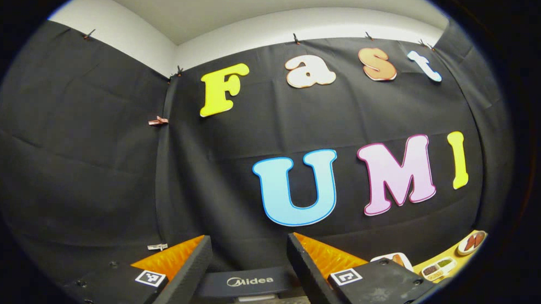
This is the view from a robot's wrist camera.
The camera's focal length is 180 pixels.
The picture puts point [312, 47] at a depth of 78 cm.
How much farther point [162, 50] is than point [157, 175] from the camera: 31 cm.
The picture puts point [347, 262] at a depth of 8 cm.
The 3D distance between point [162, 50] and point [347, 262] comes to 169 cm.
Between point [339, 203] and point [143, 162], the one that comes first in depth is point [339, 203].
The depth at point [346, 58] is 71 cm.
